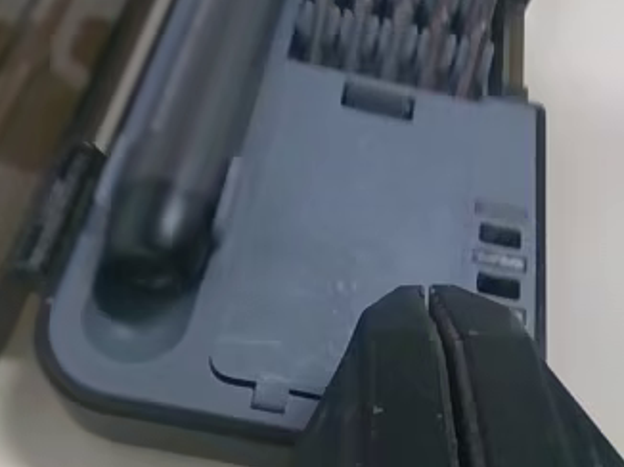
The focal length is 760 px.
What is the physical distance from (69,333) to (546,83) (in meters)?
0.120

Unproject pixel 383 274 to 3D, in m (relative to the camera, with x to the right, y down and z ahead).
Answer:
(0.012, 0.007, 0.125)

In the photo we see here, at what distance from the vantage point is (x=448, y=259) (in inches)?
5.09

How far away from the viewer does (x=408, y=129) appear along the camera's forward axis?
0.146m

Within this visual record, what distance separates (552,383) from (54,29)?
0.419 ft

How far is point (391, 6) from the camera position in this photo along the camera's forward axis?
165 mm

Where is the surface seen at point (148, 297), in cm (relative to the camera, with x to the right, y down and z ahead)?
(-2.5, 1.0, 11.7)

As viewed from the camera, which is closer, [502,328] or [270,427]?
[502,328]

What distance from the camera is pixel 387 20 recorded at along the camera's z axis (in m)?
0.163

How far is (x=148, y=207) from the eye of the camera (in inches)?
4.58

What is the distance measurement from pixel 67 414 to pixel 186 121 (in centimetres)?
5.0

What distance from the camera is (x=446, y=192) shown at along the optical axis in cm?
13.8

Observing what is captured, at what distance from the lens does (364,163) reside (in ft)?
0.457

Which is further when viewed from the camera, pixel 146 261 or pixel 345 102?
pixel 345 102

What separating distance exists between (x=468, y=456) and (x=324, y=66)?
10.7cm

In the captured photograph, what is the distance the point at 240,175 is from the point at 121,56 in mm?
46

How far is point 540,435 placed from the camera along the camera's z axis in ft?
0.205

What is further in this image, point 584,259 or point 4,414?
point 584,259

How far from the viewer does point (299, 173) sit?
135mm

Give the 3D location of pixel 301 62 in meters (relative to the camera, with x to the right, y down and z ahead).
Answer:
(-0.002, -0.034, 0.153)

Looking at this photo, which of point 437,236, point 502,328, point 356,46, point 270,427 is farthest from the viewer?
point 356,46

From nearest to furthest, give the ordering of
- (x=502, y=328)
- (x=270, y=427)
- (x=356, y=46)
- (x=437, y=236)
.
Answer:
(x=502, y=328) → (x=270, y=427) → (x=437, y=236) → (x=356, y=46)
